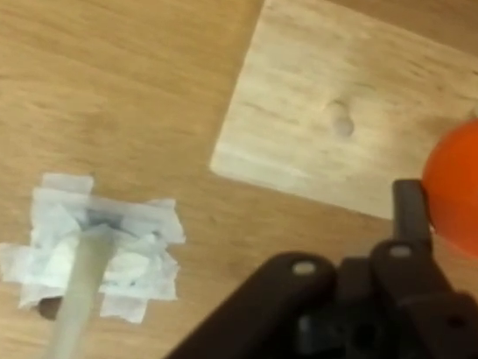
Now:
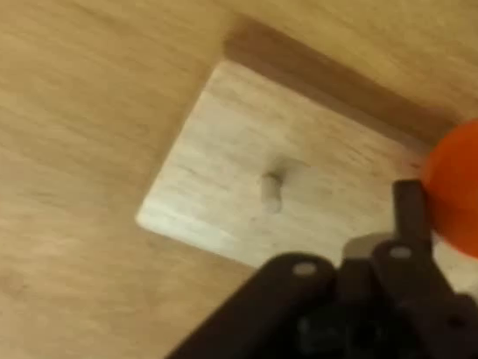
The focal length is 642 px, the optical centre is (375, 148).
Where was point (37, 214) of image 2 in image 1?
[264, 196]
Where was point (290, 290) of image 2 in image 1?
on the gripper
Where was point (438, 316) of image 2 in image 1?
on the gripper
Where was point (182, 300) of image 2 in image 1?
hidden
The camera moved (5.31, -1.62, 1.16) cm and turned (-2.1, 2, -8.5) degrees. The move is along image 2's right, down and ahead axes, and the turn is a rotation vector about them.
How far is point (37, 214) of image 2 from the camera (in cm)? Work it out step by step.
Match in image 1: (264, 196)
Lens distortion: small
Corrected for the turn = (264, 196) rotated by (2.1, -2, 8.5) degrees = (237, 154)
Disparity in x = 237 - 37 = 200 px
Pixels from centre = 237 - 375 = -138 px
Depth = (focal length * move right - pixels from centre * move ahead) / disparity = (642 * 5.31 - (-138) * 1.16) / 200 = (3409.02 - (-160.08)) / 200 = 3569.1 / 200 = 17.8 cm
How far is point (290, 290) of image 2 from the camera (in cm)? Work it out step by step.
Match in image 1: it moves with the camera, so can't triangulate
Estimated depth ~ 11.1 cm
